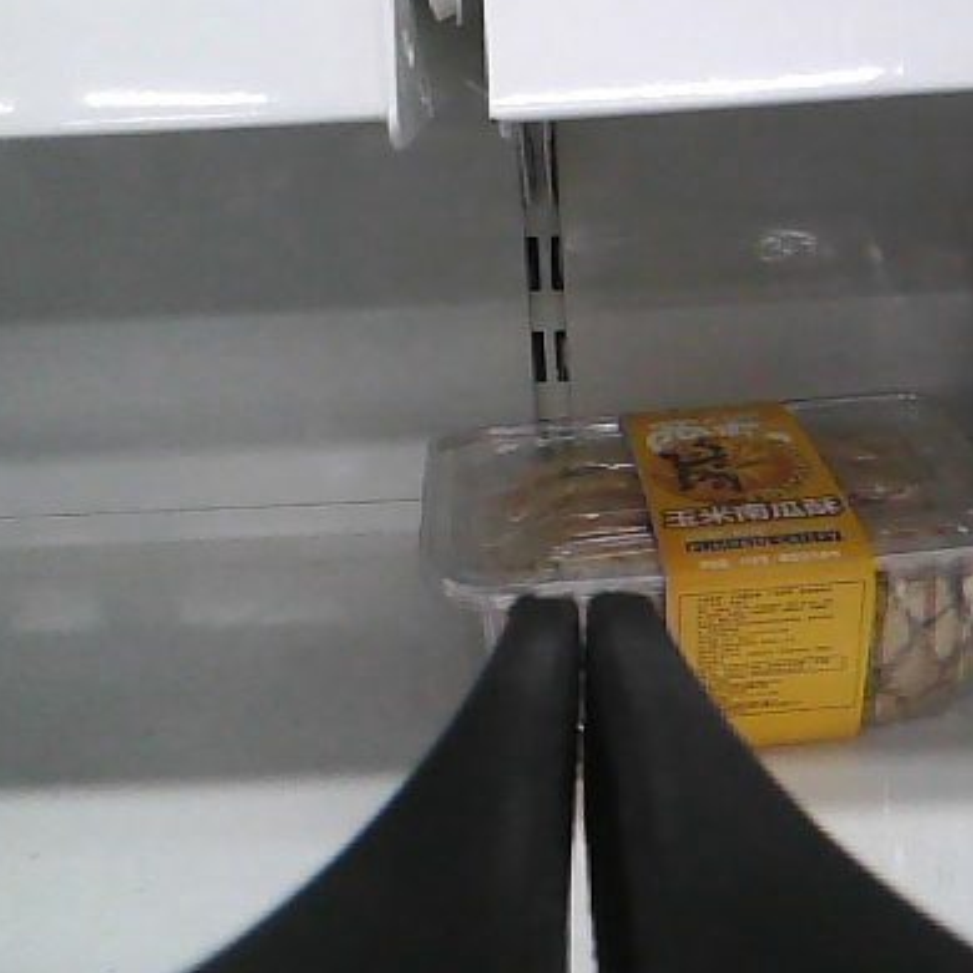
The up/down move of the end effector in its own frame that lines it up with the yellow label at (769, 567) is 14.2 centimetres down.
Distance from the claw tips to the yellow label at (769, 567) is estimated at 31.3 centimetres.
